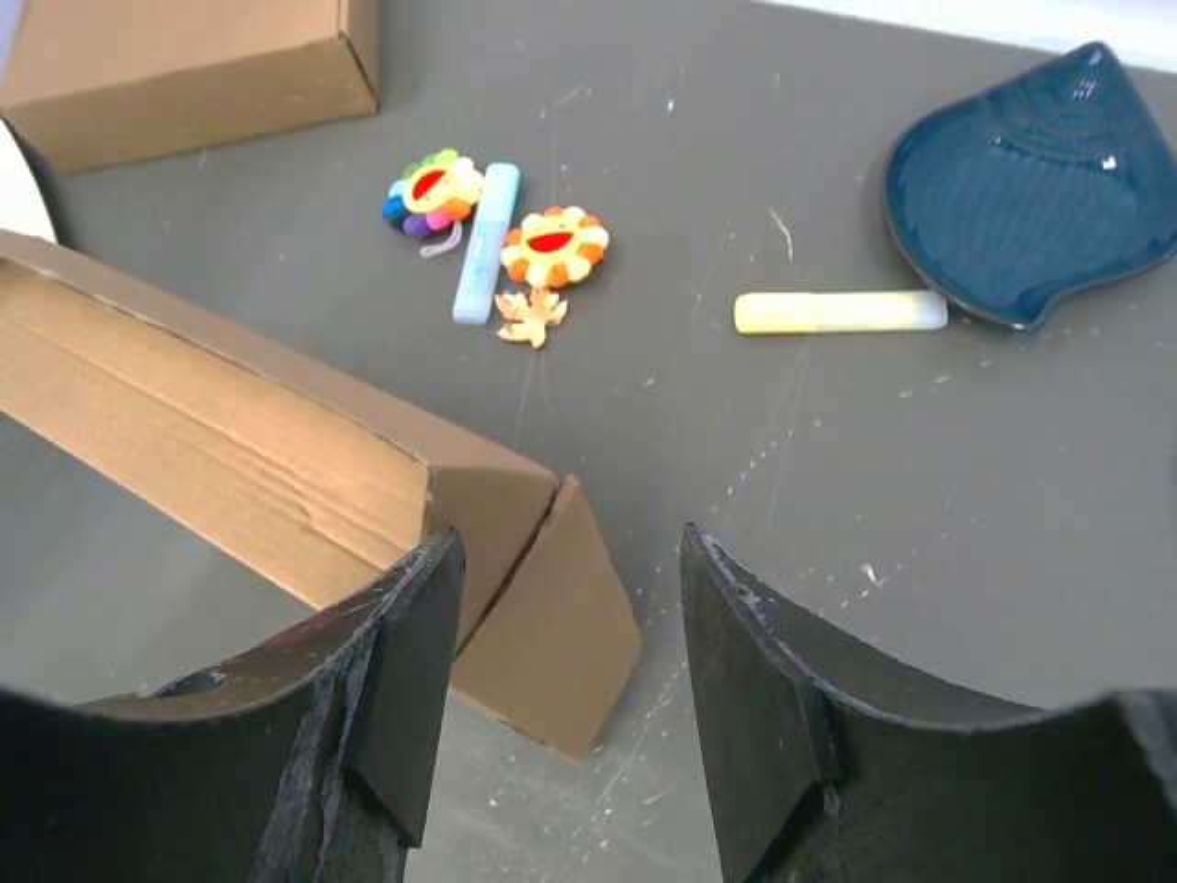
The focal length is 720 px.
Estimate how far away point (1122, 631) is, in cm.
34.2
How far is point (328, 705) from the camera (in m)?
0.071
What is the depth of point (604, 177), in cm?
49.0
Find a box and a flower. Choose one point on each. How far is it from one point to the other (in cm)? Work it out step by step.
Box: at (113, 81), depth ≈ 50.0 cm
Flower: at (434, 194), depth ≈ 47.7 cm
Gap across the image ≈ 24.8 cm
Depth gap = 50.0 - 47.7 = 2.3 cm
Total distance = √(gap across the image² + depth gap²) = √(24.8² + 2.3²) = 24.9 cm
